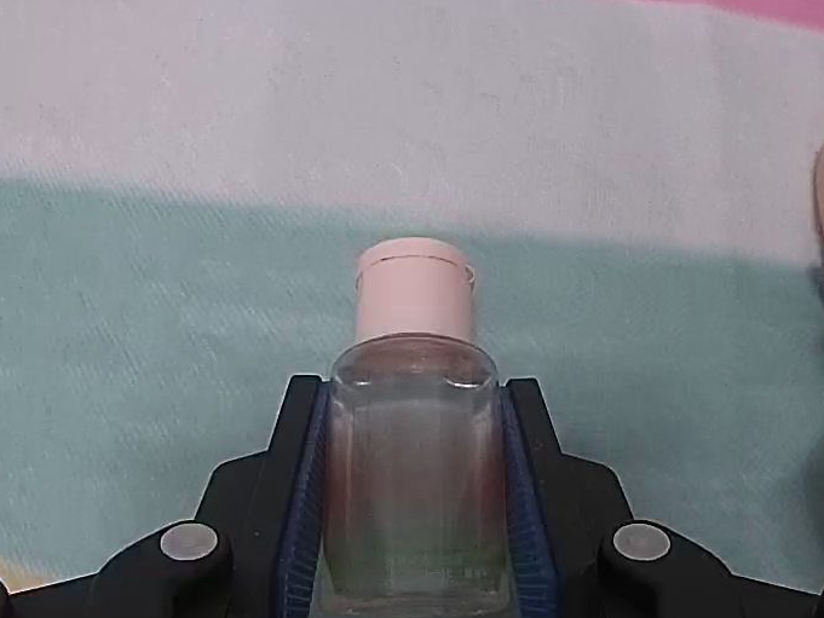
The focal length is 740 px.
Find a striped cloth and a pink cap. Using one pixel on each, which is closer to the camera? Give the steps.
Striped cloth: at (111, 146), depth: about 16.6 cm
Pink cap: at (414, 283), depth: about 12.1 cm
Depths: 12.1 < 16.6
Closer: pink cap
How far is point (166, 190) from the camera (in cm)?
16.0
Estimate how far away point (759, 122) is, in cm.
17.0
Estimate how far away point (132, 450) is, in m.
0.129
